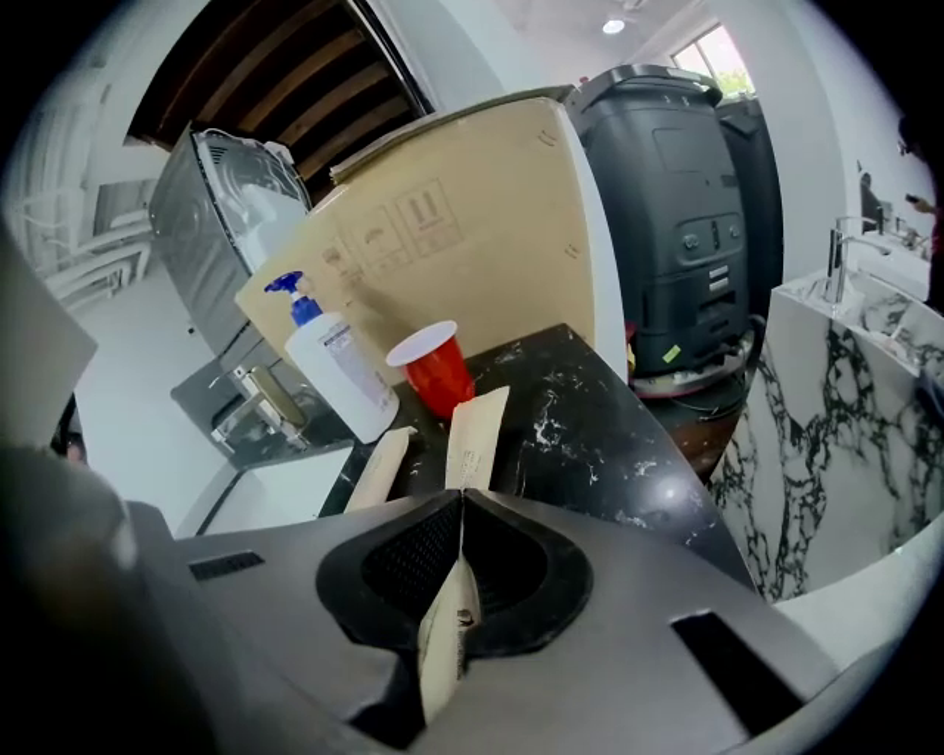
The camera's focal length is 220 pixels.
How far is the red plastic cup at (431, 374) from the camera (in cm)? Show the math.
Physical size ~ 5.6 cm
Opposite edges: (414, 390), (459, 348)
Apparent size = sqrt((459 - 414)**2 + (390 - 348)**2) = 62 px
Distance = focal length * physical size / apparent size = 220 * 5.6 / 62 = 19.9 cm
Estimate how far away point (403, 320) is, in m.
0.274
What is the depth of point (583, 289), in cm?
25.2
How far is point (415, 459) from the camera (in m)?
0.193
